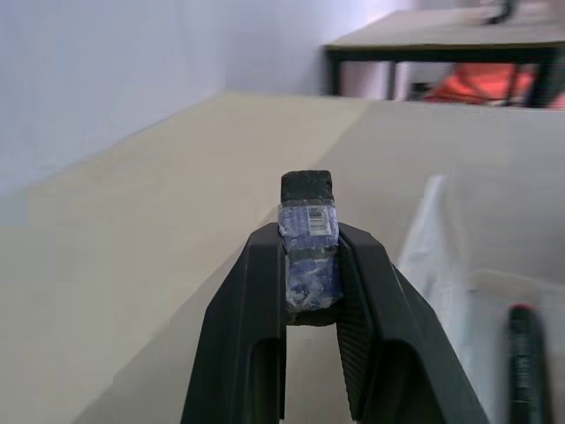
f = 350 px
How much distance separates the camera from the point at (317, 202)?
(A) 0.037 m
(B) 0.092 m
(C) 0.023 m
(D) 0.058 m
(B)
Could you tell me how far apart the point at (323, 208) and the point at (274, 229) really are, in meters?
0.014 m
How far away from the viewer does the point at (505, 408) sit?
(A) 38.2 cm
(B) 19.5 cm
(B)
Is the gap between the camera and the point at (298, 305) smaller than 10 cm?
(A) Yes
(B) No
(A)
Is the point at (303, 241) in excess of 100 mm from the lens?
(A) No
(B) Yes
(A)
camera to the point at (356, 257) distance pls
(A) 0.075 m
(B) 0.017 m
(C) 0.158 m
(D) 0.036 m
(A)
